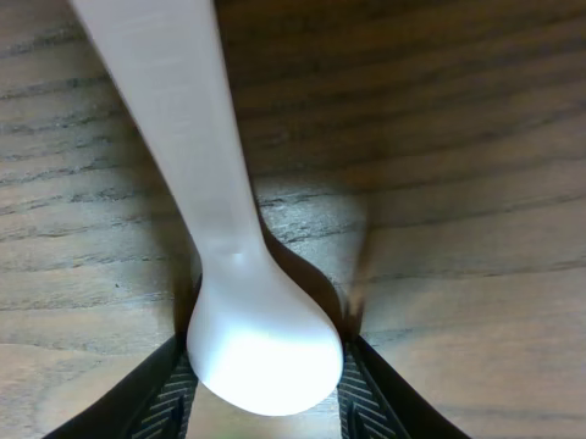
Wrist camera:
So how far away from us is pixel (475,218) in this picture? [mm] Number only.

74

So how far away from us is pixel (335,151) in this picture? [mm] Number only.

65

So how far away from us is pixel (574,390) in this picture? [mm] Number only.

111

So how far away from us is pixel (559,223) in this picture? [mm] Number only.

76

So how far away from us is pixel (444,307) in this picture? [mm] Number only.

89

